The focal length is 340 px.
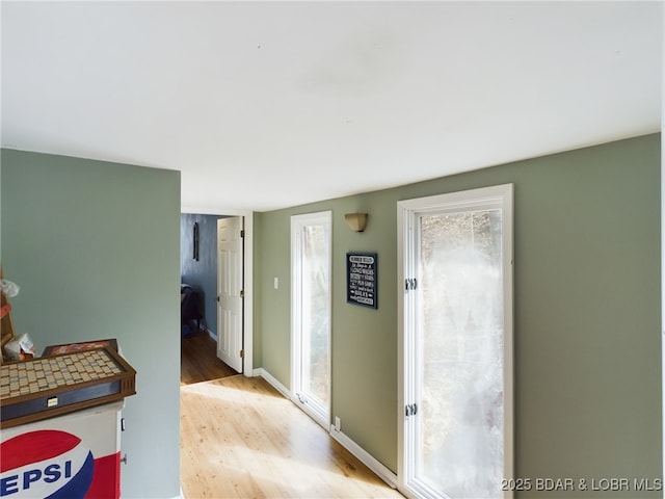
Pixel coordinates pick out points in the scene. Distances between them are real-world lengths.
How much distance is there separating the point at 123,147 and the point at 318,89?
1.14 meters

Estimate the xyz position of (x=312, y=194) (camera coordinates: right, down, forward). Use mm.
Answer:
(-179, -483, 3004)

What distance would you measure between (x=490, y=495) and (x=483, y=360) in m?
0.80

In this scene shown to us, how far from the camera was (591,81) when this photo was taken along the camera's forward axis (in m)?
0.93

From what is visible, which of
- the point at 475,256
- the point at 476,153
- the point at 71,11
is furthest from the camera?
the point at 475,256

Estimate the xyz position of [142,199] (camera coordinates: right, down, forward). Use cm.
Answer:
(-114, -30, 204)

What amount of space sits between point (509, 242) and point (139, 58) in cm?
177

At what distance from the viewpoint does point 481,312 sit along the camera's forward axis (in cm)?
204

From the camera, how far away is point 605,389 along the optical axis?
1.45 metres

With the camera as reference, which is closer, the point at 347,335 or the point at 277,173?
the point at 277,173

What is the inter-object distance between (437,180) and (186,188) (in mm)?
1949

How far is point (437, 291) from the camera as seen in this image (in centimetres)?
232

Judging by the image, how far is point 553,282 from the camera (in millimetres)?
1635

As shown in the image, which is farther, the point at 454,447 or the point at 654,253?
the point at 454,447

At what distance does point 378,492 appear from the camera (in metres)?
2.45

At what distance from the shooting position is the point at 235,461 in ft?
9.04

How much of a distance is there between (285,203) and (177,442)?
2.28 m

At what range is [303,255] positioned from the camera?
3752 mm

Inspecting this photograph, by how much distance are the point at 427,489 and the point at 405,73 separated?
2.57 meters

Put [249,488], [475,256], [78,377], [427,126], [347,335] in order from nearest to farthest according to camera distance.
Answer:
[78,377] < [427,126] < [475,256] < [249,488] < [347,335]

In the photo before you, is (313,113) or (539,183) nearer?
(313,113)

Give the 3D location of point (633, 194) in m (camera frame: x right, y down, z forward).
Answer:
(1.21, -0.22, 1.37)

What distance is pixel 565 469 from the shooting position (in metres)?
1.58
